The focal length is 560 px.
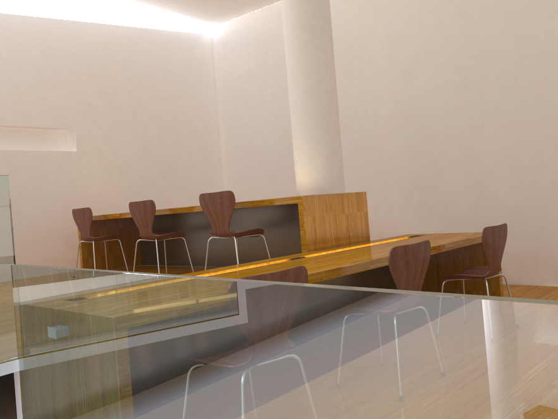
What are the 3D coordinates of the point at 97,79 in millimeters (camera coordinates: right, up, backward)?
(-2202, 1577, -6708)

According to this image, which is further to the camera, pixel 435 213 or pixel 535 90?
pixel 435 213

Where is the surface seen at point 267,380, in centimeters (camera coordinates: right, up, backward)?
(-2, -35, -114)

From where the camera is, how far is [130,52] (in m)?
7.06

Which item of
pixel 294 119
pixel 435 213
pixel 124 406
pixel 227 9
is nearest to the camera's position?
pixel 124 406

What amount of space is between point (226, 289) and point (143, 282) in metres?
0.37

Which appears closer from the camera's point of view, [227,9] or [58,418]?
[58,418]

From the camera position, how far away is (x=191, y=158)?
7688 millimetres

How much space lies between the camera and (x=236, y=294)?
1.20 meters

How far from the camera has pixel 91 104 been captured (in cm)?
664

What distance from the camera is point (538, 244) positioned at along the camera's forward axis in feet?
17.0

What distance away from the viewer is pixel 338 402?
3.28 feet

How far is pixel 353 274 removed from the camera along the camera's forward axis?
4028mm

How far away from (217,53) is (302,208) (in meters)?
4.94

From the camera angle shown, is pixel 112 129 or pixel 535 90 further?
pixel 112 129

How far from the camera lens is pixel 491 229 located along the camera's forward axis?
136 inches

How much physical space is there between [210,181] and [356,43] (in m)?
2.85

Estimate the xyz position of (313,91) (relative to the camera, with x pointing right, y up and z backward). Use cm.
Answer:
(29, 100, -470)

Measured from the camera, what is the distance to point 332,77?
15.7 feet

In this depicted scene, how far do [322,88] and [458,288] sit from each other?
77.5 inches

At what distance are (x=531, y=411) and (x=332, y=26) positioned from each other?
6.35 metres

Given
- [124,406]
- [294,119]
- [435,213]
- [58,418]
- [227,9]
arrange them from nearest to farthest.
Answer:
[124,406], [58,418], [294,119], [435,213], [227,9]

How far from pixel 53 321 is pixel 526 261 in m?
4.52
